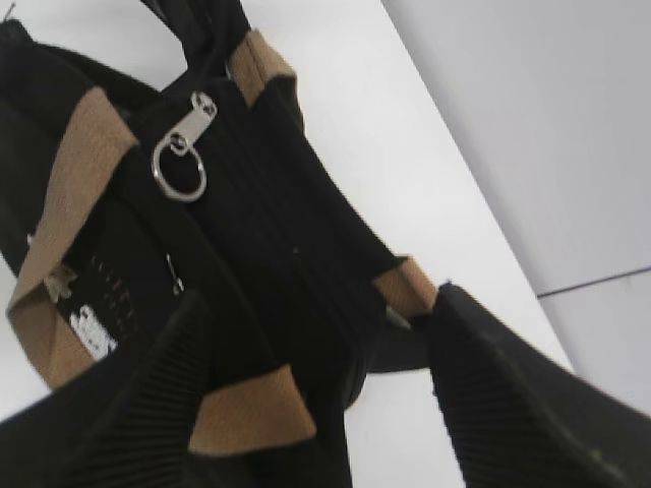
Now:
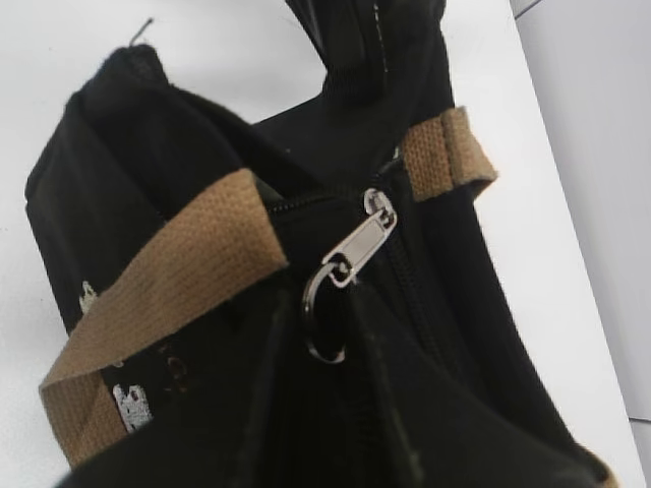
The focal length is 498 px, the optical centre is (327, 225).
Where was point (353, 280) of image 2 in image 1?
[190, 149]
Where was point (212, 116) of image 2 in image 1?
[66, 59]
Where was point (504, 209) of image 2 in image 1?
[393, 135]
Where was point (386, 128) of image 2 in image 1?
[215, 60]
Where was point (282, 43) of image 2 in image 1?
[165, 34]
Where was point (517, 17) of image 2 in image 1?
out of view
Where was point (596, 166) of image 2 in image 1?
[464, 82]
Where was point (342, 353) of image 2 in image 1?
[190, 190]
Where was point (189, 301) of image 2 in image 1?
[87, 185]
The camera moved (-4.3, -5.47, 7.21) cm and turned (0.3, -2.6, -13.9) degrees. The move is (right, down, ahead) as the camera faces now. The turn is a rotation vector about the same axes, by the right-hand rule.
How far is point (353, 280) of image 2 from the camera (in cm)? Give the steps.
Match in image 1: (190, 149)
Lens distortion: small
Corrected for the turn = (190, 149) rotated by (-0.3, 2.6, 13.9) degrees = (236, 125)
Parallax in y = 125 - 280 = -155 px
Pixels from centre = 125 - 225 = -100 px
Depth = (focal length × move down - pixels from centre × move ahead) / parallax = (498 × (-5.47) - (-100) × 7.21) / (-155) = (-2724.06 - (-721)) / (-155) = -2003.06 / (-155) = 12.9 cm
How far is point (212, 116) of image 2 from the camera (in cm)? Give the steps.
Match in image 1: (66, 59)
Lens distortion: small
Corrected for the turn = (66, 59) rotated by (-0.3, 2.6, 13.9) degrees = (140, 11)
Parallax in y = 11 - 116 = -105 px
Pixels from centre = 11 - 225 = -214 px
Depth = (focal length × move down - pixels from centre × move ahead) / parallax = (498 × (-5.47) - (-214) × 7.21) / (-105) = (-2724.06 - (-1542.94)) / (-105) = -1181.12 / (-105) = 11.2 cm
